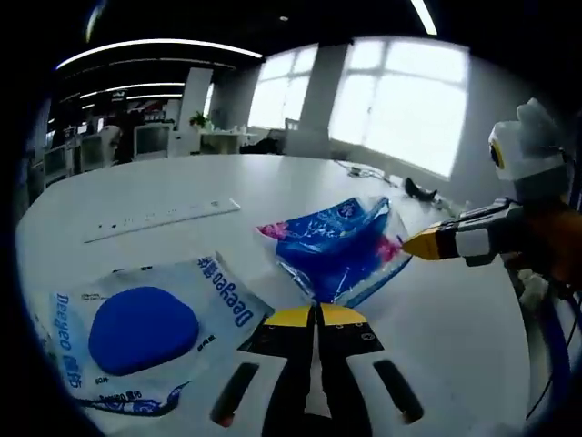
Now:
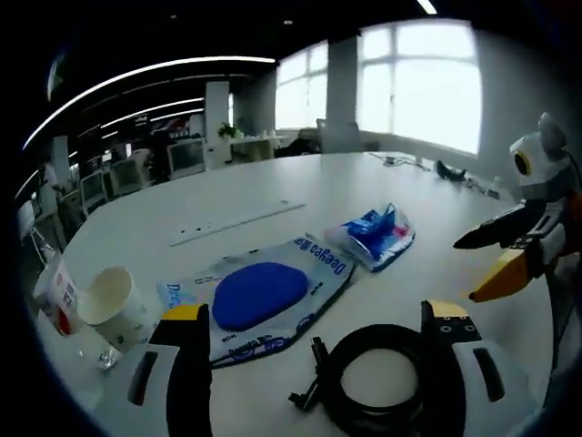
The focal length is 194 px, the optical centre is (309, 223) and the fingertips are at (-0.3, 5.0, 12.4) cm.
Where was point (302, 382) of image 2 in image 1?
out of view
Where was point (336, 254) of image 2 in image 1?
[243, 294]
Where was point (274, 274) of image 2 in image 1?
[159, 306]
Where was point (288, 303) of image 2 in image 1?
[170, 354]
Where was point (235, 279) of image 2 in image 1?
[117, 302]
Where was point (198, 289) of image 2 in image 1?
[84, 307]
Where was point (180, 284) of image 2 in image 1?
[69, 296]
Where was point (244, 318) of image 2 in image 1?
[118, 360]
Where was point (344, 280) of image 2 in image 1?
[244, 339]
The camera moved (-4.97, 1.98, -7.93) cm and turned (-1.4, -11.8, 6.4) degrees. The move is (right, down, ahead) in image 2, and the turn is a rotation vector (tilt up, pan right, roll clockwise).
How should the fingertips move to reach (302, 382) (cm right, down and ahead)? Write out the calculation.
Same point in image 1: out of view, so can't triangulate
Depth by eye: about 11.5 cm
Right of the camera: about -0.5 cm
Down from the camera: about 12.7 cm
Offset = (right, down, depth) - fingertips = (-0.5, 12.7, 11.5) - (-0.3, 5.0, 12.4) = (-0.2, 7.7, -0.9) cm
If I closed now, would that point be between the fingertips? no
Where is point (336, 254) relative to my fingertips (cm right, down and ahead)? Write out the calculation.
Same point in image 1: (243, 294)
Lens distortion: too large to triangulate
Depth by eye: about 23.0 cm
Right of the camera: about 3.3 cm
Down from the camera: about 3.8 cm
Offset = (right, down, depth) - fingertips = (3.3, 3.8, 23.0) - (-0.3, 5.0, 12.4) = (3.6, -1.2, 10.6) cm
If I closed now, would that point be between the fingertips? no
